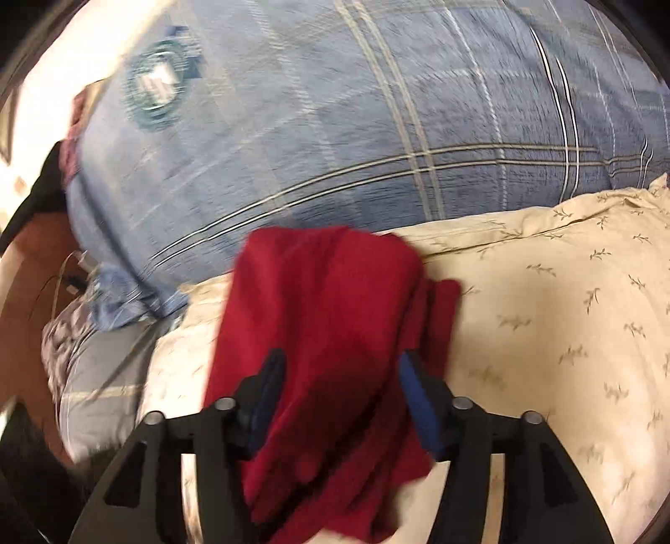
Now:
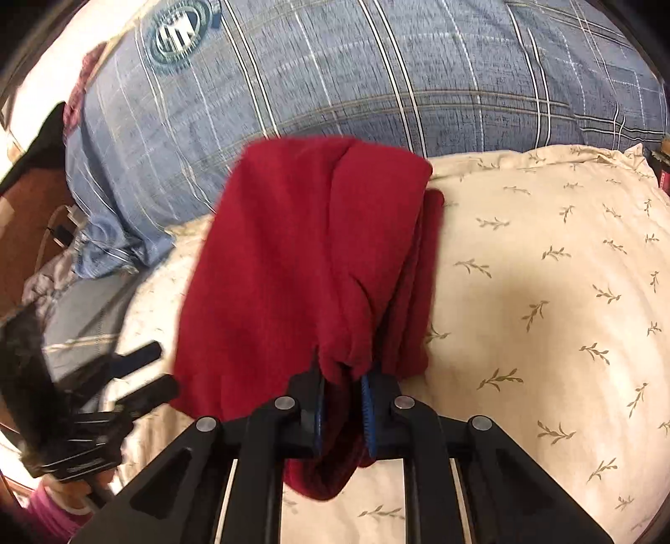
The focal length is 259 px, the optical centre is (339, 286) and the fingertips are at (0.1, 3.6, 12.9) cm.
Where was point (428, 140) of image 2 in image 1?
[446, 202]
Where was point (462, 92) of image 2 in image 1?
[483, 146]
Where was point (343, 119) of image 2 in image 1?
[351, 185]
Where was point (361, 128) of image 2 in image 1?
[372, 194]
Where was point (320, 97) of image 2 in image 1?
[323, 160]
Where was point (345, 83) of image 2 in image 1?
[349, 142]
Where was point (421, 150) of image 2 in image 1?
[438, 213]
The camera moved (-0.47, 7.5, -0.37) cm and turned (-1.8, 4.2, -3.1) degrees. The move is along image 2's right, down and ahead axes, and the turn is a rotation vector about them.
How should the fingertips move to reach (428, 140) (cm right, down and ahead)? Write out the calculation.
Match in image 1: (446, 202)
Lens distortion: too large to triangulate
Depth by eye ≈ 23.6 cm
Right of the camera ≈ 9.6 cm
Down from the camera ≈ -15.9 cm
From the fingertips = (right, down, depth) - fingertips = (9.6, -15.9, 23.6) - (0.1, 3.6, 12.9) = (9.5, -19.5, 10.7) cm
If I closed now, would that point be between the fingertips? no
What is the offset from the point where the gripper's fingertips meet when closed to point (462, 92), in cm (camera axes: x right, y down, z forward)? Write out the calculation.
Match in image 1: (483, 146)
Lens distortion: too large to triangulate
Depth by eye ≈ 18.3 cm
Right of the camera ≈ 12.3 cm
Down from the camera ≈ -19.6 cm
From the fingertips = (right, down, depth) - fingertips = (12.3, -19.6, 18.3) - (0.1, 3.6, 12.9) = (12.2, -23.2, 5.4) cm
If I closed now, would that point be between the fingertips? no
